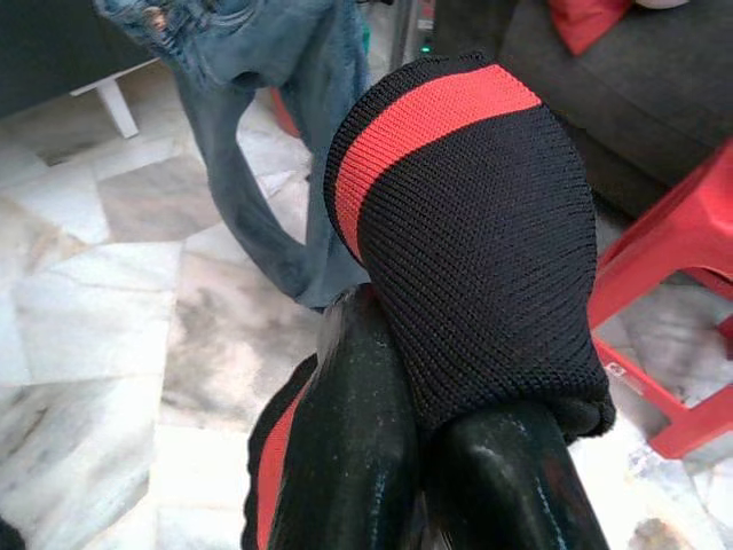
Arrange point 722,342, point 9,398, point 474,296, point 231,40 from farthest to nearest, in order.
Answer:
point 722,342 > point 9,398 > point 231,40 > point 474,296

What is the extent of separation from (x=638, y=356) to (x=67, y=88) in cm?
118.6

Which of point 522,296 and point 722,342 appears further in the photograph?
point 722,342

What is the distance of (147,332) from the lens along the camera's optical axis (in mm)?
816

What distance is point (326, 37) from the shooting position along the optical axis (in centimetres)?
32.1

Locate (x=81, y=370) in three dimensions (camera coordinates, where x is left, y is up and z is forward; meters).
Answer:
(0.487, -0.164, 0.776)

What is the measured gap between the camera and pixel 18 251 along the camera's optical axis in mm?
856

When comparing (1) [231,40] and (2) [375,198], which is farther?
(1) [231,40]

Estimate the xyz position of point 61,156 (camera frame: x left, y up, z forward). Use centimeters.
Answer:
(65.4, 25.1, 97.3)

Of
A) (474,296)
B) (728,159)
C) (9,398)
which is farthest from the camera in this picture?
(9,398)

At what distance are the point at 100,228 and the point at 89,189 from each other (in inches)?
4.09

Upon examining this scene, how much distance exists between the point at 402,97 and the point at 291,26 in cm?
29.1

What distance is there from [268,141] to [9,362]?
658mm

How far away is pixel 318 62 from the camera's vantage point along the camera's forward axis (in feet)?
1.123

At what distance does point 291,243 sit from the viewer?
2.660 feet

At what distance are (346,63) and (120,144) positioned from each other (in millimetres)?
875

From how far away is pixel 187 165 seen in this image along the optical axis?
1.008 metres

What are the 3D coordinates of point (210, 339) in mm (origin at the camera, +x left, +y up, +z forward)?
(284, -118, 823)

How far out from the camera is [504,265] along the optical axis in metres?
0.063

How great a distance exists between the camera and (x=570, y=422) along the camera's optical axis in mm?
68

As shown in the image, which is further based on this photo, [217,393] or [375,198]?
[217,393]

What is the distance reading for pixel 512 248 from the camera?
6.5cm

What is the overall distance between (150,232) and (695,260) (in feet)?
3.028
